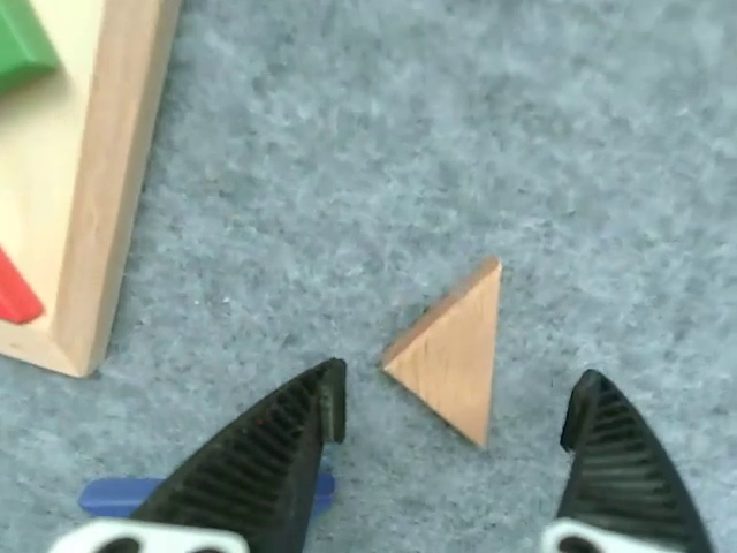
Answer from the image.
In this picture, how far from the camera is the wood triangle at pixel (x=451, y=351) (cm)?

11.5 centimeters.

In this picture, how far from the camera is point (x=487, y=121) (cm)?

10.7 centimeters.

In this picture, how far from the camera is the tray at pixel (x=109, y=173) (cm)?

10.3 centimeters.

